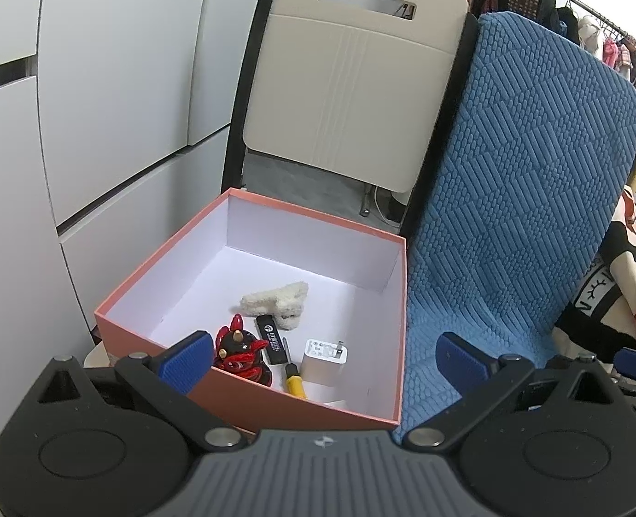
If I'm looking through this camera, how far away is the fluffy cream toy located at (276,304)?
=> Roughly 49.4 cm.
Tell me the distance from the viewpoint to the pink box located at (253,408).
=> About 29.6 cm.
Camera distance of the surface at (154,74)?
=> Maybe 47.3 cm.
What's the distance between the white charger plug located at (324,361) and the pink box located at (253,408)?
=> I get 12.8 cm.
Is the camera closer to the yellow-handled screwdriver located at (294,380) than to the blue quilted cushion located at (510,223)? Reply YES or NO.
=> YES
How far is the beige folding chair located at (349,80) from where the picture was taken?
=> It's about 48.1 cm away.
